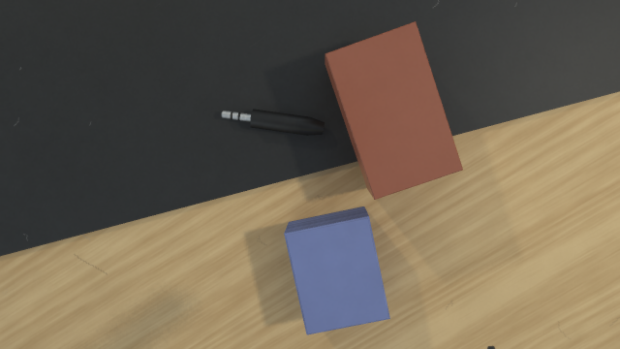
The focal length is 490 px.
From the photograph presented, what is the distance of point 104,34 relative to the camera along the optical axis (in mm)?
225

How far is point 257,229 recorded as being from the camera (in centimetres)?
23.3

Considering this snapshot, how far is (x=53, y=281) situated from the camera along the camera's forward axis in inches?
9.42

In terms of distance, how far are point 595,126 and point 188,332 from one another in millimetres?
216

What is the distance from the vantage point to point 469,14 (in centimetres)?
21.9

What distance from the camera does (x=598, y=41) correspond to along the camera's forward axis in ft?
0.716

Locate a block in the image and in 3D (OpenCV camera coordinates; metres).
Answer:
(392, 110), at (0.032, -0.025, 0.189)

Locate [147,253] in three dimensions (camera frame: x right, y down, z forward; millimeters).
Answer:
(-79, 38, 236)

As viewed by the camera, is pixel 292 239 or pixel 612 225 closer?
pixel 292 239

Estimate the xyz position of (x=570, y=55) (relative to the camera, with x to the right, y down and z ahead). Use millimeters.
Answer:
(117, -53, 219)

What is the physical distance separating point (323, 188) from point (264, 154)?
0.032m

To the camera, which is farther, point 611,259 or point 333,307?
point 611,259

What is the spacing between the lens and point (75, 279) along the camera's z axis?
23.9cm

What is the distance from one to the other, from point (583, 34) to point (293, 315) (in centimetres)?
18.5

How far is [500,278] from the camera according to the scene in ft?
0.761

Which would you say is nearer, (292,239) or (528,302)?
(292,239)

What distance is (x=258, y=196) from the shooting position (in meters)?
0.232

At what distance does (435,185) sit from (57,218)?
0.181 metres
